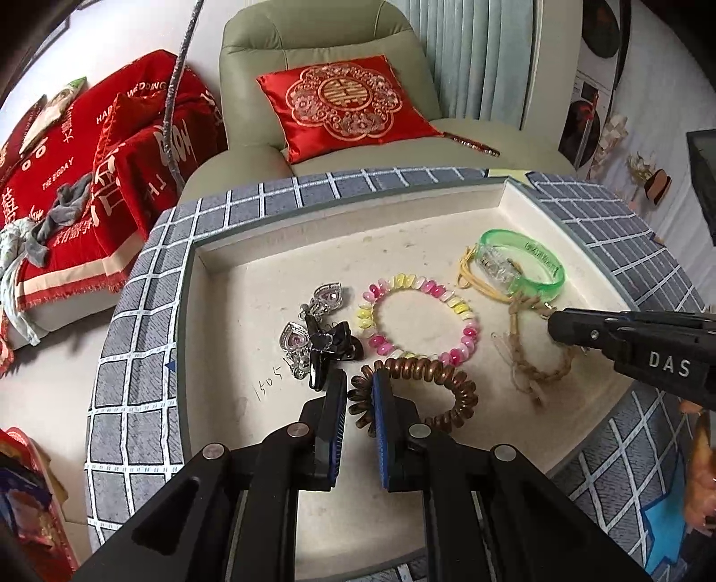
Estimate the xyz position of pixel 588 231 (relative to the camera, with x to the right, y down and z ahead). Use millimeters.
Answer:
(274, -90, 240)

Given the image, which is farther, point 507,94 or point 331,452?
point 507,94

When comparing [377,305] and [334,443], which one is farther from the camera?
[377,305]

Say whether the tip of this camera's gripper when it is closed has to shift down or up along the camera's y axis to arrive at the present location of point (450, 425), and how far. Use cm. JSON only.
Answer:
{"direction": "down", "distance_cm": 2.3}

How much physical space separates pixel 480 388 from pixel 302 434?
103 millimetres

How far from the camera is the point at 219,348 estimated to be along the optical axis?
154mm

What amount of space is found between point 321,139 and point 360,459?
2.147ft

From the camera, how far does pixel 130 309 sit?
17.5cm

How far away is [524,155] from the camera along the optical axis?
0.539 metres

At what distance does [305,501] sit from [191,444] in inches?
2.32

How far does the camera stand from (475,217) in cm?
23.6

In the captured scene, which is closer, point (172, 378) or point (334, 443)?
point (334, 443)

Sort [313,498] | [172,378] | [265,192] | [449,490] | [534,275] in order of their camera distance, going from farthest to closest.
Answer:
[265,192]
[534,275]
[172,378]
[313,498]
[449,490]

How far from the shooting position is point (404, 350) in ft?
0.499

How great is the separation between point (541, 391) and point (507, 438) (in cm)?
3.7

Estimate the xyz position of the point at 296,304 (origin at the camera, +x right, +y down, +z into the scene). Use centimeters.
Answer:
(-4.2, -0.1, 17.5)

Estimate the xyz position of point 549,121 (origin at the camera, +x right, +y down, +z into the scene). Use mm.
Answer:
(728, -716, 700)

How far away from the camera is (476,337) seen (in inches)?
6.15

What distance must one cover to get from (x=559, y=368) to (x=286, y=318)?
178 mm

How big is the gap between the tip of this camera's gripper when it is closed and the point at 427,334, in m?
0.051

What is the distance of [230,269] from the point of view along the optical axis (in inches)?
7.71

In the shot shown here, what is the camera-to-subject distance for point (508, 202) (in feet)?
0.771

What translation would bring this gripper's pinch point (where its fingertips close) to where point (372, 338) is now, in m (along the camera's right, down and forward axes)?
(0.007, -0.017, 0.023)

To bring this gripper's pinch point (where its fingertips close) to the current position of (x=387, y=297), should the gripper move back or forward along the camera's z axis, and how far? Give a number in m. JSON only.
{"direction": "forward", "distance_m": 0.045}

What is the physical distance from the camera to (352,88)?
1.879 ft

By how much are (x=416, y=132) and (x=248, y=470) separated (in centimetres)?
76.9

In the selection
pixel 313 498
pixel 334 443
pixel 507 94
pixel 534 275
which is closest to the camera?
pixel 334 443
